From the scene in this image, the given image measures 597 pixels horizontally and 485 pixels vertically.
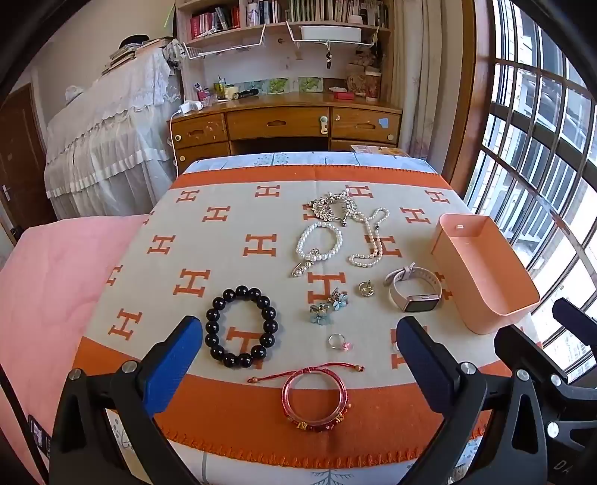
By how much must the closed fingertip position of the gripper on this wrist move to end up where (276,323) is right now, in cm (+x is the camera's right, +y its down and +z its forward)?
(-2.1, 3.8, 9.8)

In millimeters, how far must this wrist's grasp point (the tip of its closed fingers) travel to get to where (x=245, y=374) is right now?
118

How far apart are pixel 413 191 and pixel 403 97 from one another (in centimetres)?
74.4

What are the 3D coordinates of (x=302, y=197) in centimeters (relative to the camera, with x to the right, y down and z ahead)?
(1.0, -10.0, 40.6)

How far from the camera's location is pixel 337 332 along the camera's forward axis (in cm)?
22.7

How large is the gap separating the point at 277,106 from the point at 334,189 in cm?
74.3

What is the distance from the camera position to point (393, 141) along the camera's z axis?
95.4cm

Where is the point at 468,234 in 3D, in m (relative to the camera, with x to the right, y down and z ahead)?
(0.293, -0.033, 0.312)

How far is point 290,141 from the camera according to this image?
105.3cm

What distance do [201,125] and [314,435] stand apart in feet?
4.06

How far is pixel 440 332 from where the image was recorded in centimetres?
21.2

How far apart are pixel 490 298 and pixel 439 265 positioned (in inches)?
3.80

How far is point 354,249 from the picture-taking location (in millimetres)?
309

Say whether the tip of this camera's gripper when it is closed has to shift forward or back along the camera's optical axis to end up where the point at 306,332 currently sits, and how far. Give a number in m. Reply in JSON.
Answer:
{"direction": "forward", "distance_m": 0.098}

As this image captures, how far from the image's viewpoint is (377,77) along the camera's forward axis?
88.2 cm

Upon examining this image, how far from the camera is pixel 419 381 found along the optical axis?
2.98 inches

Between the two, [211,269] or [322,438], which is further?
[211,269]

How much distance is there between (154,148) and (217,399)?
132.0 cm

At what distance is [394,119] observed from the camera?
87.6cm

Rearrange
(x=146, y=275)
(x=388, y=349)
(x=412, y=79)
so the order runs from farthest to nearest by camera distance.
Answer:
(x=412, y=79) > (x=146, y=275) > (x=388, y=349)

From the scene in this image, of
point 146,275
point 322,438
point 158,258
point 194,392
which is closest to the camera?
point 322,438

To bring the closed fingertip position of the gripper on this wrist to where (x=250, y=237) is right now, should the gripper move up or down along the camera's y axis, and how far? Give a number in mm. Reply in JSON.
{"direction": "up", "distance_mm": 57}

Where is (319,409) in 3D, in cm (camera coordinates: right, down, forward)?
(2.0, 14.0, 17.1)

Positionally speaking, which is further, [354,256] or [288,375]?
[354,256]

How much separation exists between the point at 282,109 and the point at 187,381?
1069mm

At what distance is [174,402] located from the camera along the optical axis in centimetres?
16.9

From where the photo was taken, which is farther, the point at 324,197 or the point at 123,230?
the point at 123,230
